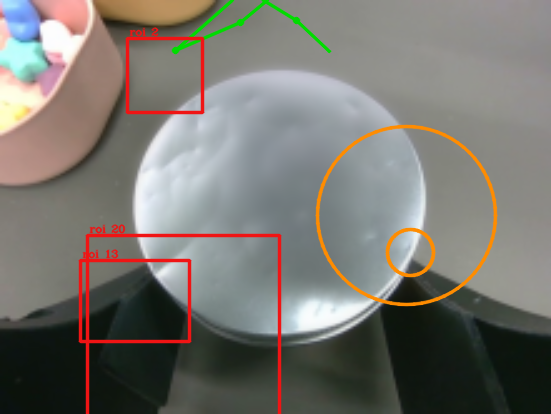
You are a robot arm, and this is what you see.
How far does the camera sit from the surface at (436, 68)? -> about 0.19 m
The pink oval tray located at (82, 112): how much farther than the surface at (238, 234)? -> about 0.07 m
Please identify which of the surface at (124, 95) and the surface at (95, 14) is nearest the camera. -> the surface at (95, 14)
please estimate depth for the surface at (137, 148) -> about 0.17 m
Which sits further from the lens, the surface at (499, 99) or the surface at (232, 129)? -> the surface at (499, 99)
